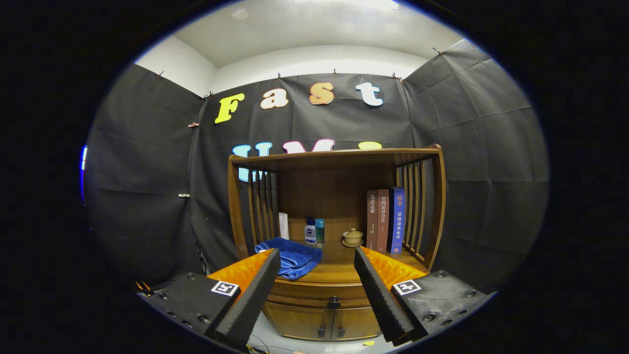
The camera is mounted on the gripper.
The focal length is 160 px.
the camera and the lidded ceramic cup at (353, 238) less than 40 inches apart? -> Yes.
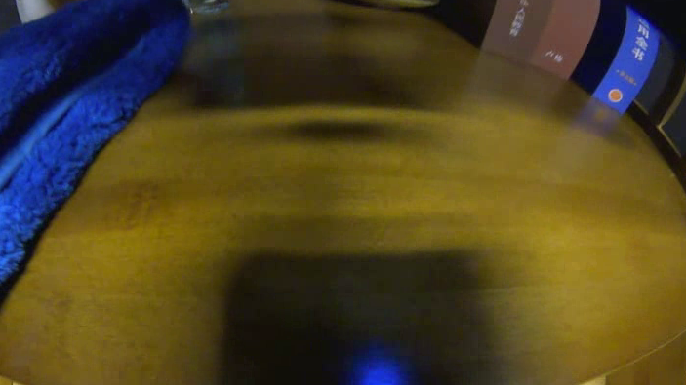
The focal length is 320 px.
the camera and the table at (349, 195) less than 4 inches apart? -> Yes.
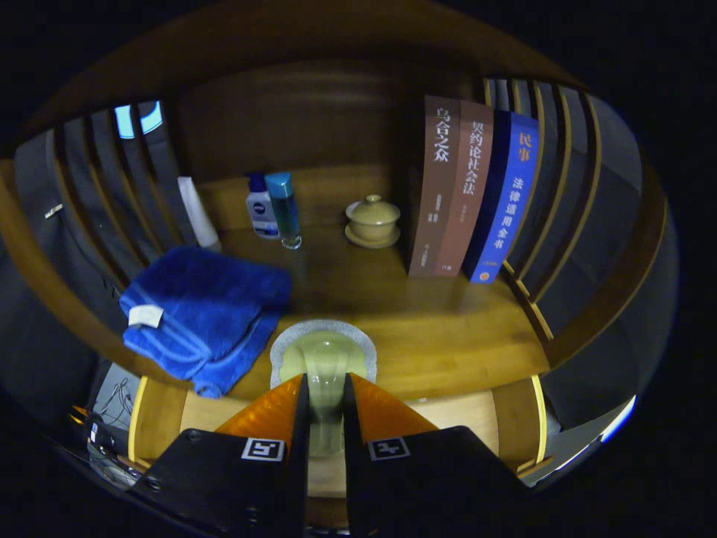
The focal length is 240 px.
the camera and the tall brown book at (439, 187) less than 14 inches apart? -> Yes.
